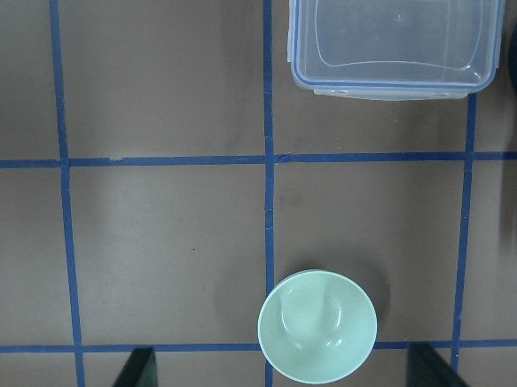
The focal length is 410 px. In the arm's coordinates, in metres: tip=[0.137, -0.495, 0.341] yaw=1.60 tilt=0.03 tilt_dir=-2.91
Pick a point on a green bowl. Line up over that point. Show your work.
Green bowl: at (318, 317)
Going straight down, the gripper lands at: (260, 229)
Error right in the picture: about 0.070 m
Error up in the picture: about -0.113 m
Picture right, in the arm's axes = (cos(yaw), sin(yaw)) = (cos(1.60), sin(1.60)) = (-0.029, 1.000)
Picture up, in the arm's axes = (-sin(yaw), cos(yaw)) = (-1.000, -0.029)
Move = error right * picture right + error up * picture up = 0.070 * (-0.029, 1.000) + (-0.113) * (-1.000, -0.029) = (0.111, 0.073) m
New position = tip + move = (0.137, -0.495) + (0.111, 0.073) = (0.248, -0.422) m
Distance to move = sqrt(0.111^2 + 0.073^2) = 0.133 m
Lined up before moving (within 0.02 m)? 0.133 >= 0.02, so no
